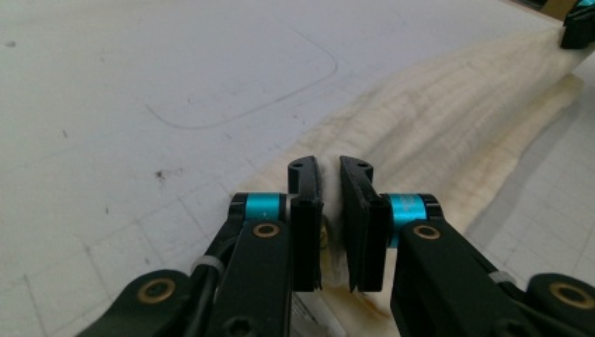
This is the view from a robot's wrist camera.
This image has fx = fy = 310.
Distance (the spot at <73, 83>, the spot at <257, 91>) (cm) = 11.1
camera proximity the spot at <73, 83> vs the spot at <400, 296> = spot at <400, 296>
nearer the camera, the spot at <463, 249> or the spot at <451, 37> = spot at <463, 249>
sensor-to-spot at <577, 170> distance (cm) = 19.7
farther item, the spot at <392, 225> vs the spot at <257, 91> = spot at <257, 91>
